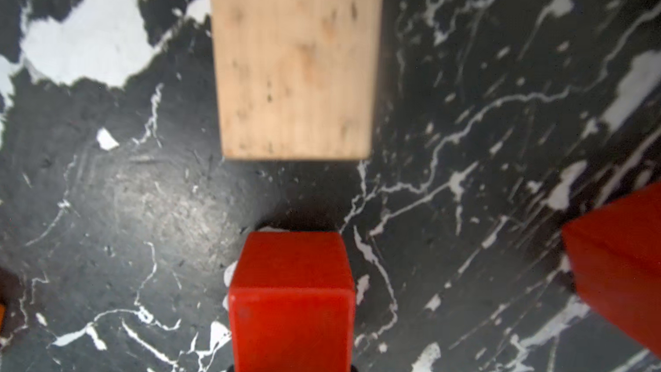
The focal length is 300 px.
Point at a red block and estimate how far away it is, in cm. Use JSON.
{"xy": [293, 299], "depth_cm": 6.6}
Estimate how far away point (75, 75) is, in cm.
8.1
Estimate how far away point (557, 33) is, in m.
0.077
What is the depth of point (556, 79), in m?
0.080
